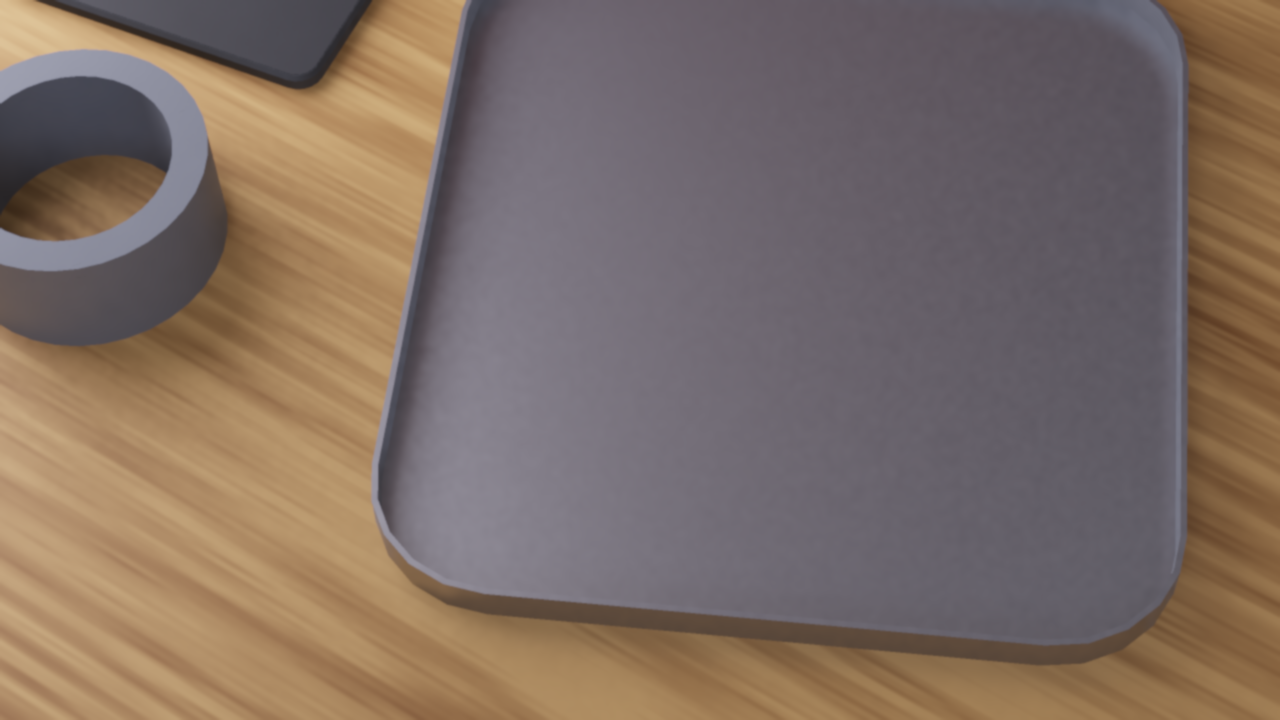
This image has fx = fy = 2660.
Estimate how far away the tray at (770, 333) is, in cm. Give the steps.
Actual span: about 28.6 cm
Edges: (398, 333), (1187, 333)
Span in the image = 1187 - 398 = 789 px
Distance from the camera = focal length * actual span / span in the image = 2660 * 28.6 / 789 = 96.4 cm
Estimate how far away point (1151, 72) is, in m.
1.04
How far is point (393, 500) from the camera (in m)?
0.94
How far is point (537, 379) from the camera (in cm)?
96.5
